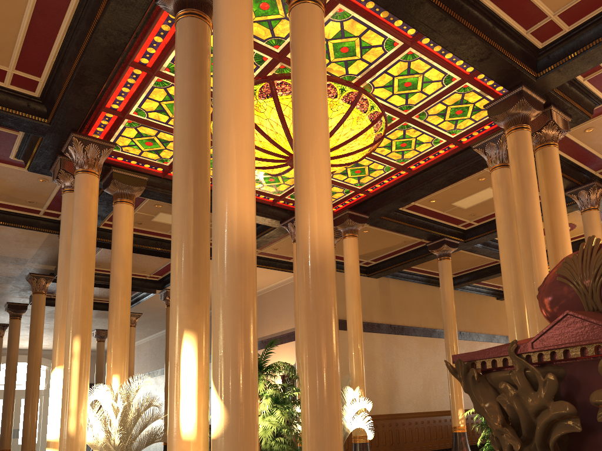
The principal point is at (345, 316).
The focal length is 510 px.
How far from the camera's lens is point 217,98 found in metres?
4.23

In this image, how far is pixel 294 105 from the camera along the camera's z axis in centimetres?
485

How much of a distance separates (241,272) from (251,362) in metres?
0.70

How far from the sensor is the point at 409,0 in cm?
575

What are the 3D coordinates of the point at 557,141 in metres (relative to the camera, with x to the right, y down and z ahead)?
(3.38, -2.77, 8.11)

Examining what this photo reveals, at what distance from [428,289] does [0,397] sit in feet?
83.0

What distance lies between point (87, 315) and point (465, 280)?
1393 cm

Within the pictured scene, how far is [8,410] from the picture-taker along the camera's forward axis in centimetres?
1721

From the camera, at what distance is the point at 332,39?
6.66 m

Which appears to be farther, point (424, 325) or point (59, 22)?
point (424, 325)

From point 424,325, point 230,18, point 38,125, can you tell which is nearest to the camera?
point 230,18

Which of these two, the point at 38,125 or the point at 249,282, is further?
the point at 38,125

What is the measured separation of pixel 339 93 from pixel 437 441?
13.5 meters

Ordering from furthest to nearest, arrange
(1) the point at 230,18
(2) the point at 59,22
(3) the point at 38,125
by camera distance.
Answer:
(3) the point at 38,125, (2) the point at 59,22, (1) the point at 230,18

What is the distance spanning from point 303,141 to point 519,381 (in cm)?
432

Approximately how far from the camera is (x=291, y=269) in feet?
52.9

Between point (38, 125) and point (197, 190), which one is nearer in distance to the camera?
point (197, 190)

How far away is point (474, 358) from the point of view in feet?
2.87

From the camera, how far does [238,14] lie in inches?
172

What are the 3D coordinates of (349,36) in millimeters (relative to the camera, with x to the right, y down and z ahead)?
(56, -3642, 6632)

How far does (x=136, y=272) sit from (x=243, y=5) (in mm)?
13078

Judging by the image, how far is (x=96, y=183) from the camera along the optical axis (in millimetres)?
8132

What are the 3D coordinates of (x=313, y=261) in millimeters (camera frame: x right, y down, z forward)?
(-249, -481, 4479)
